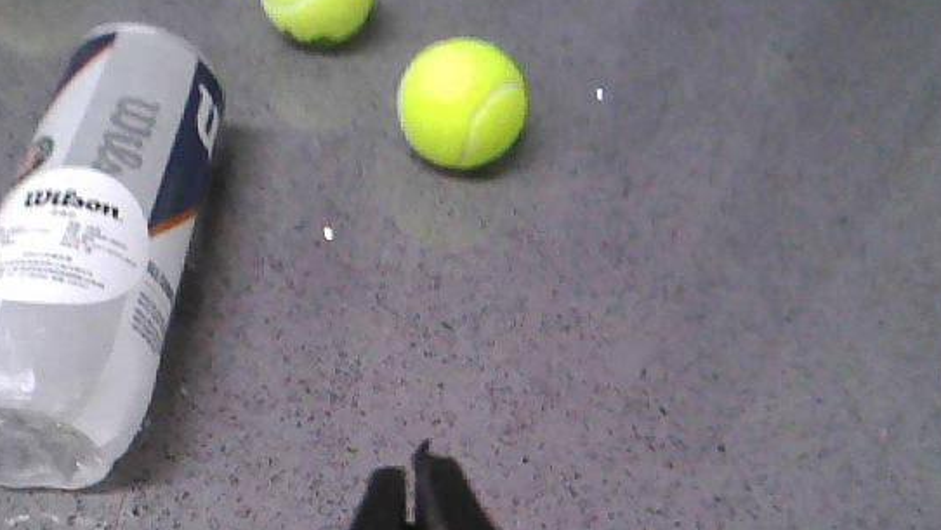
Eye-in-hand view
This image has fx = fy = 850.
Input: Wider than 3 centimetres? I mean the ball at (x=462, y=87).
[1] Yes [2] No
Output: 1
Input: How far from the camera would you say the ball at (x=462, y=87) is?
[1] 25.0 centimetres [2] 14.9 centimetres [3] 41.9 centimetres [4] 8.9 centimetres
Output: 3
